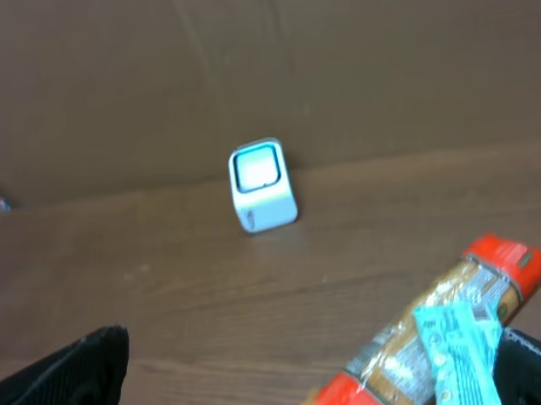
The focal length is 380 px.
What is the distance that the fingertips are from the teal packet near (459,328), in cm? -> My estimate: 29.1 cm.
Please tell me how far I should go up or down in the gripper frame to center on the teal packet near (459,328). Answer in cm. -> It's 16.8 cm down.
